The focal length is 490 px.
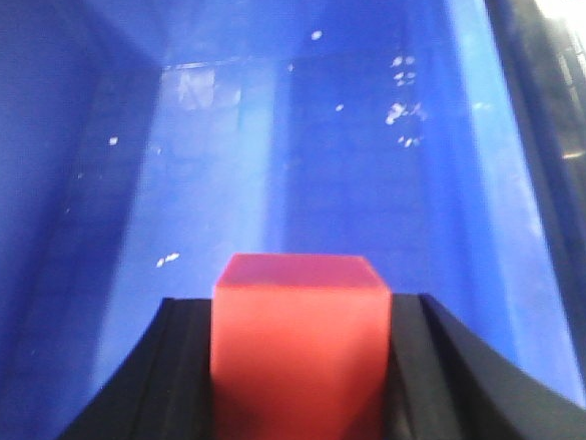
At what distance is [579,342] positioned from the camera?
0.35 metres

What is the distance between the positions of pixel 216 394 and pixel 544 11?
503 millimetres

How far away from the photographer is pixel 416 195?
396 mm

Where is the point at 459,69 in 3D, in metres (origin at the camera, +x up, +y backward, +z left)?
(0.075, -0.242, -0.082)

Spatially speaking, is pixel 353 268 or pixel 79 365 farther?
pixel 79 365

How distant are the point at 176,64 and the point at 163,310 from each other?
44.3 cm

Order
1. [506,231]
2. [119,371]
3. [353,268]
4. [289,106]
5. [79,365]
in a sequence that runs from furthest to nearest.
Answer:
[289,106]
[79,365]
[506,231]
[353,268]
[119,371]

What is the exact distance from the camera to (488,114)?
0.719 feet

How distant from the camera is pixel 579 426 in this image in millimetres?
66

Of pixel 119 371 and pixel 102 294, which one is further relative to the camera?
pixel 102 294

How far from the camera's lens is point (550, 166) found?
0.39m

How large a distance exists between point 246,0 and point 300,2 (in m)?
0.05

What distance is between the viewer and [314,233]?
392 mm

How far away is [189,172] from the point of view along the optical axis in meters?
0.44

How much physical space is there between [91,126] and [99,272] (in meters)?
0.16

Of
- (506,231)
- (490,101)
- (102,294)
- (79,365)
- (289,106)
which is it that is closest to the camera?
(506,231)

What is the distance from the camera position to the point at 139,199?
0.43m

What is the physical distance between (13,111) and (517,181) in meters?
0.36

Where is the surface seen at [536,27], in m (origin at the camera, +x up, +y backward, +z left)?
(0.178, -0.451, -0.225)

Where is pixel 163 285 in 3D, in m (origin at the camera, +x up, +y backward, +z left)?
(-0.050, -0.387, 0.100)

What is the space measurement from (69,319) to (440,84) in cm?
31.7

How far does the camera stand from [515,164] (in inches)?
8.07

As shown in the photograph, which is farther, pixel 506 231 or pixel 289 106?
pixel 289 106
